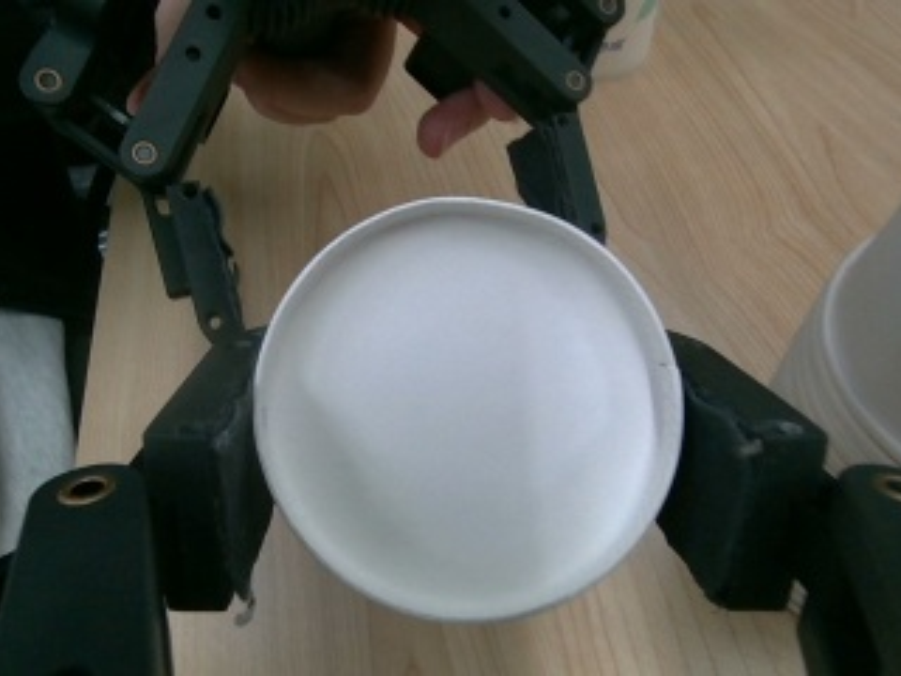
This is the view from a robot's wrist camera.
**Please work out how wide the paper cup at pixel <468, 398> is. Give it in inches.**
2.1

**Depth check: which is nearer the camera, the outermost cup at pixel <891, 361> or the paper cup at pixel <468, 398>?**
paper cup

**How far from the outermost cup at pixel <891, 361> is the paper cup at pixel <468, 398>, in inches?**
3.0

